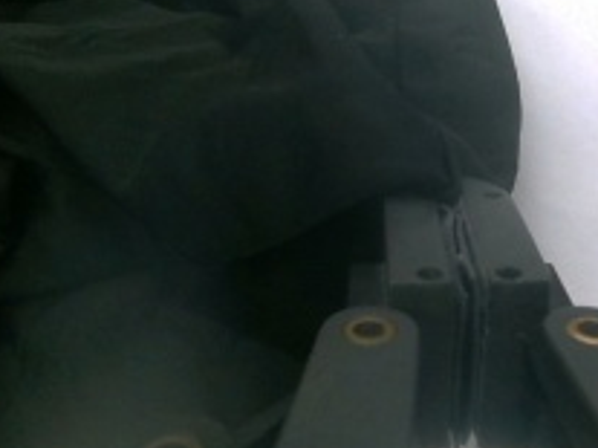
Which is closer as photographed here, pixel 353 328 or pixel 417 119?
pixel 353 328

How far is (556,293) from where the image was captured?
0.261 ft

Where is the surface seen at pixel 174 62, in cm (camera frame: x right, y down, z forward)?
(-3.1, -4.2, 16.5)

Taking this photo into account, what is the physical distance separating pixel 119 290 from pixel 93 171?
0.093 feet

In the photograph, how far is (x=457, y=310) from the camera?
78 millimetres

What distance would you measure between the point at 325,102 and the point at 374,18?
1.73 inches

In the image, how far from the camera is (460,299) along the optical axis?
0.259 ft

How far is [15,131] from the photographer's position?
7.04 inches

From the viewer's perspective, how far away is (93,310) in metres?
0.149

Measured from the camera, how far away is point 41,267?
159 millimetres

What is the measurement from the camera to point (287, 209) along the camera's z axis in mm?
135

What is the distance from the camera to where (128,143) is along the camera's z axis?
0.153m

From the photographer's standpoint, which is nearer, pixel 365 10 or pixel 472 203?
pixel 472 203

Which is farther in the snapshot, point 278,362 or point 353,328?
point 278,362

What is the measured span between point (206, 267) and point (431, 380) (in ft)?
0.263

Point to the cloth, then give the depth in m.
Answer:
[134,62], 0.166 m

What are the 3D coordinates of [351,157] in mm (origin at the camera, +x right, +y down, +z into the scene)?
(10, -13, 123)

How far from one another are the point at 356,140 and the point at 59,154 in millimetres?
89
